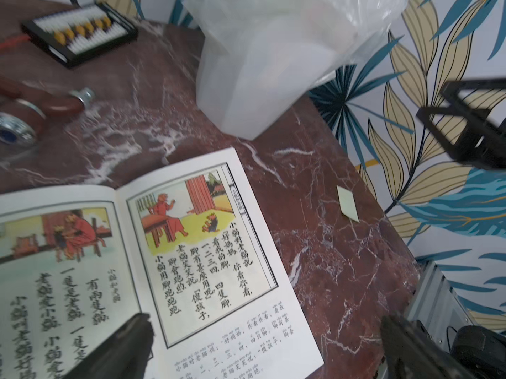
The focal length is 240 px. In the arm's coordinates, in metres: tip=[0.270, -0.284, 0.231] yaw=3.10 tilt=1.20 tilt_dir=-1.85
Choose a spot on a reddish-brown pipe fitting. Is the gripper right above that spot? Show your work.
Reddish-brown pipe fitting: at (25, 97)
Spot straight below the gripper: (153, 358)
Error right in the image ≈ -0.203 m
Error up in the image ≈ 0.216 m
Image right, in the arm's axes = (cos(yaw), sin(yaw)) = (cos(3.10), sin(3.10)) = (-0.999, 0.042)
Image up, in the arm's axes = (-sin(yaw), cos(yaw)) = (-0.042, -0.999)
Move = error right * image right + error up * image up = -0.203 * (-0.999, 0.042) + 0.216 * (-0.042, -0.999) = (0.194, -0.224) m
Target = tip + move = (0.270, -0.284) + (0.194, -0.224) = (0.464, -0.508) m
Length of the move = sqrt(0.194^2 + (-0.224)^2) = 0.296 m
Lined up (within 0.02 m)? 0.296 >= 0.02, so no
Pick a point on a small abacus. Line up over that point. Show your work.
Small abacus: at (80, 34)
Spot straight below the gripper: (153, 358)
Error right in the image ≈ -0.208 m
Error up in the image ≈ 0.358 m
Image right, in the arm's axes = (cos(yaw), sin(yaw)) = (cos(3.10), sin(3.10)) = (-0.999, 0.042)
Image up, in the arm's axes = (-sin(yaw), cos(yaw)) = (-0.042, -0.999)
Move = error right * image right + error up * image up = -0.208 * (-0.999, 0.042) + 0.358 * (-0.042, -0.999) = (0.193, -0.366) m
Target = tip + move = (0.270, -0.284) + (0.193, -0.366) = (0.463, -0.650) m
Length of the move = sqrt(0.193^2 + (-0.366)^2) = 0.414 m
Lined up to begin with (within 0.02 m)? 0.414 >= 0.02, so no
